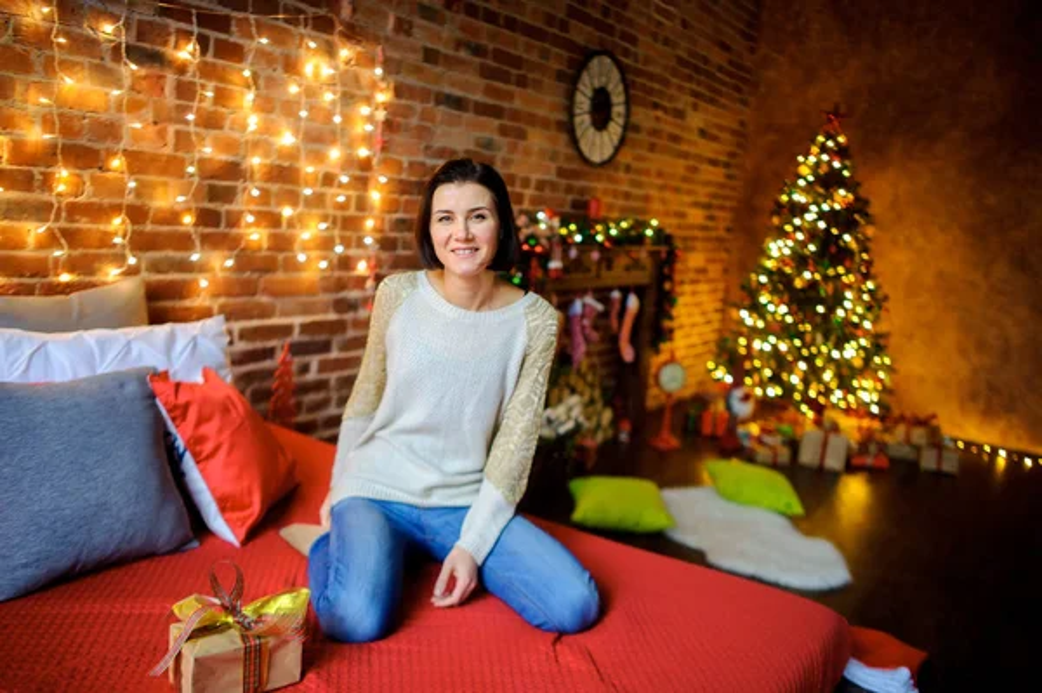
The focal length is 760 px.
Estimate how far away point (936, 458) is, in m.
4.188
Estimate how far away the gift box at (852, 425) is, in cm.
478.1
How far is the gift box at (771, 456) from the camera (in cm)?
409.0
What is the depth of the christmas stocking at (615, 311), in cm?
426.2
